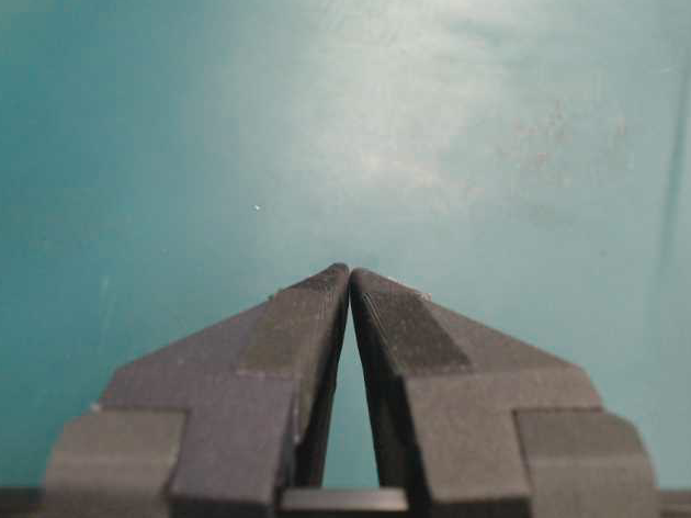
<question>Find the distance between pixel (509, 193) and the camera.
1) 24.1 centimetres 2) 35.8 centimetres</question>
<answer>1</answer>
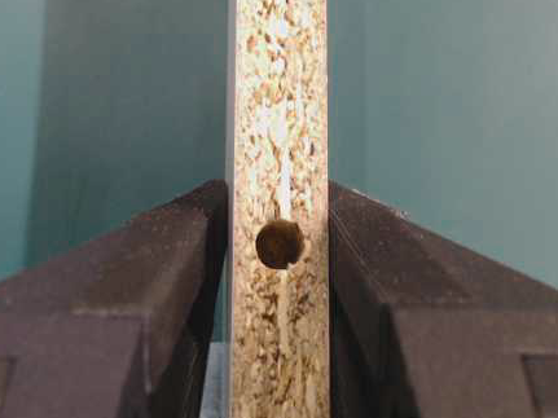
<question>Find the distance between pixel (396, 166) and the camera.
1) 12.1 centimetres 2) 29.3 centimetres 3) 18.8 centimetres</question>
<answer>3</answer>
